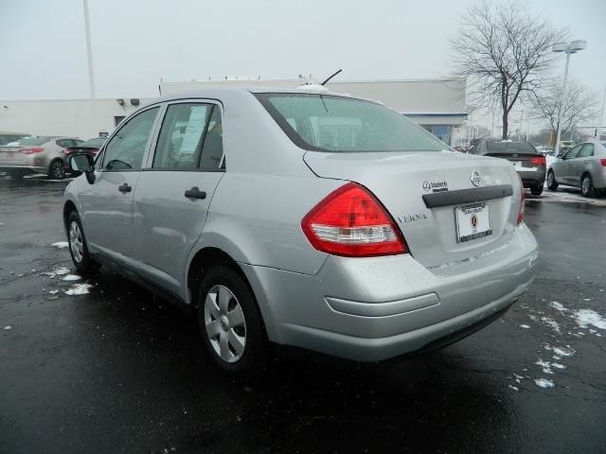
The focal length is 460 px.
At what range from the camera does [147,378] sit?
2623 mm

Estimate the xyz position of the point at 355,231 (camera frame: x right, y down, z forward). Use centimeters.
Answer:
(22, 2, 194)

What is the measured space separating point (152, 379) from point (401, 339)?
150cm

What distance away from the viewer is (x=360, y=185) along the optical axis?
6.44 feet

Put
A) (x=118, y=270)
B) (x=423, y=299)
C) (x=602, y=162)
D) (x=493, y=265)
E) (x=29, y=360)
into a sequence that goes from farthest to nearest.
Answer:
(x=602, y=162) → (x=118, y=270) → (x=29, y=360) → (x=493, y=265) → (x=423, y=299)

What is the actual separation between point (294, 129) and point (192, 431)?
5.21 feet

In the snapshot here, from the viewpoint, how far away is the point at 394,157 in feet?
7.44

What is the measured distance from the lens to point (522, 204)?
279 cm

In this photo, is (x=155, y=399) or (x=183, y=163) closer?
(x=155, y=399)

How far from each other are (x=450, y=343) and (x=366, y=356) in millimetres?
521

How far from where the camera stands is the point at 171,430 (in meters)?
2.15

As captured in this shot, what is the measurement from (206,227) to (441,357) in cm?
169

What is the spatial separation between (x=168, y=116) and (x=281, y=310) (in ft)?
5.79

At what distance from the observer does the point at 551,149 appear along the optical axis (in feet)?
147

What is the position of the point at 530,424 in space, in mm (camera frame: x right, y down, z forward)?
(1113, 965, 2230)

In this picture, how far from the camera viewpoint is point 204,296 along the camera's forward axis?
2670 millimetres

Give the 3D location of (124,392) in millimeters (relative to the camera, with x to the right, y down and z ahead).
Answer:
(-967, 900, 2471)

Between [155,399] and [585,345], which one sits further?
[585,345]

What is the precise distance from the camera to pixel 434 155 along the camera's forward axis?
2434 mm

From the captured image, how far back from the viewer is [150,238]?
3102 mm

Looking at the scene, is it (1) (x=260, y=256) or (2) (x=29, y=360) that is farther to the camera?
(2) (x=29, y=360)

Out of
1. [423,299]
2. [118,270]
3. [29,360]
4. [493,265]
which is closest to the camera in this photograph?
[423,299]

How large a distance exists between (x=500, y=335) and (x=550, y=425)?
1.09 metres
